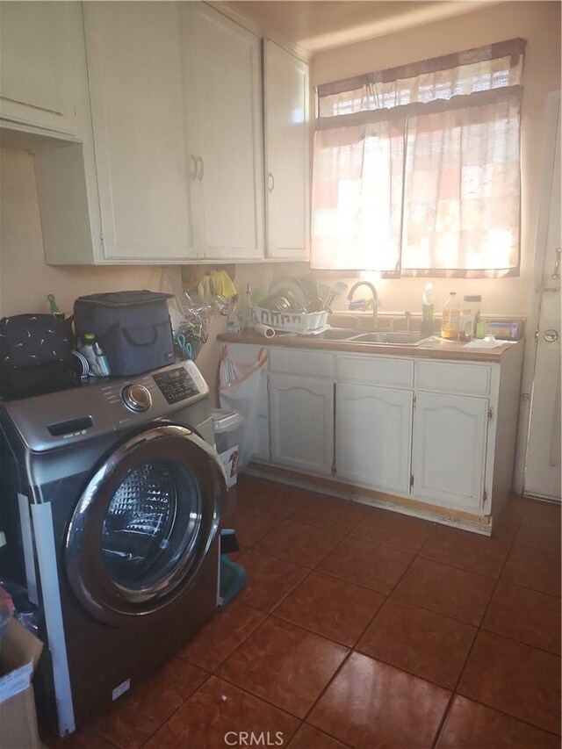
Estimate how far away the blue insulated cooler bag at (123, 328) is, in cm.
164.6
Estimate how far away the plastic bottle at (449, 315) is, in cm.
260.5
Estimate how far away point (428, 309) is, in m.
2.770
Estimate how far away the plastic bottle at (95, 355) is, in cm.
160.4
